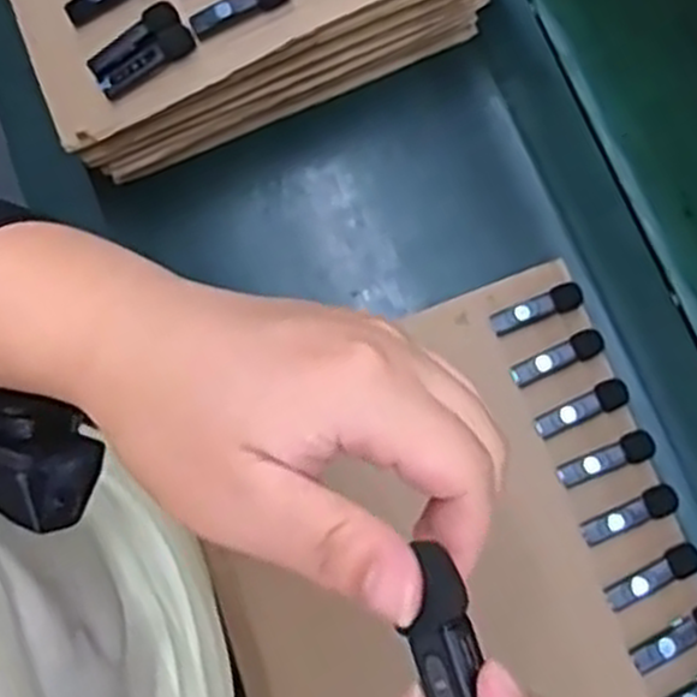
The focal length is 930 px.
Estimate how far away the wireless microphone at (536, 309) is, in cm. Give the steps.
Edge pixels: (491, 324), (582, 292)
Actual span across the line of sight ≈ 6.8 cm
Span in pixels = √((582 - 491)² + (324 - 292)²) = 96 px
Depth = focal length × actual span / span in pixels = 930 × 6.8 / 96 = 65.9 cm
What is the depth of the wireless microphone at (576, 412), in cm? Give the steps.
Edge pixels: (538, 433), (625, 387)
Actual span across the line of sight ≈ 6.7 cm
Span in pixels = √((625 - 538)² + (433 - 387)²) = 98 px
Depth = focal length × actual span / span in pixels = 930 × 6.7 / 98 = 63.6 cm
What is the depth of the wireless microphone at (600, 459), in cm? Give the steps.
Edge pixels: (562, 483), (652, 439)
Actual span across the line of sight ≈ 6.8 cm
Span in pixels = √((652 - 562)² + (483 - 439)²) = 100 px
Depth = focal length × actual span / span in pixels = 930 × 6.8 / 100 = 63.2 cm
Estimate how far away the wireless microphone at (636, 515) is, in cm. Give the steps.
Edge pixels: (584, 539), (675, 493)
Actual span across the line of sight ≈ 6.7 cm
Span in pixels = √((675 - 584)² + (539 - 493)²) = 102 px
Depth = focal length × actual span / span in pixels = 930 × 6.7 / 102 = 61.1 cm
